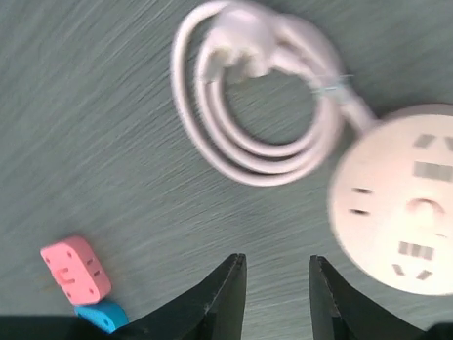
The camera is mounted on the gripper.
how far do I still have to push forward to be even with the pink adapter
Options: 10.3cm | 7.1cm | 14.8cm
10.3cm
